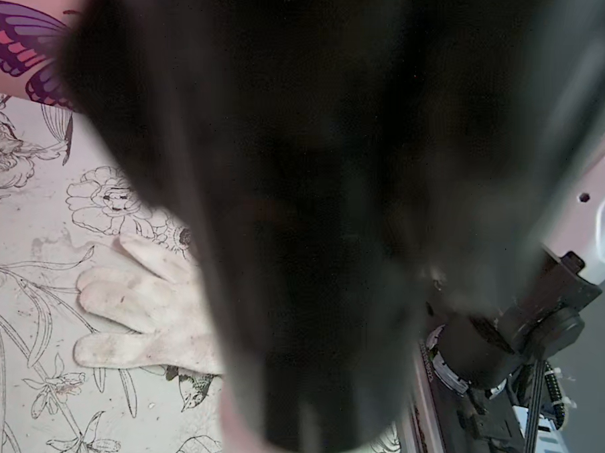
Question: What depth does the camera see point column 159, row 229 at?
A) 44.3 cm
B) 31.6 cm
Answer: A

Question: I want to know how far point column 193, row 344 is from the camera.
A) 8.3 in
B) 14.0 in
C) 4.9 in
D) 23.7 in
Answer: B

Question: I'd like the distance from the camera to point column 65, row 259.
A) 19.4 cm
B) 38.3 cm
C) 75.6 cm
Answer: B

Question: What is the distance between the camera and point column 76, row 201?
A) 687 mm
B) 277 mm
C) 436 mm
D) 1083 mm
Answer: C

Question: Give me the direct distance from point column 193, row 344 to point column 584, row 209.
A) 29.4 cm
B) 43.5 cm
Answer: A

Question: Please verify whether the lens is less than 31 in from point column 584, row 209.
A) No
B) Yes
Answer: B

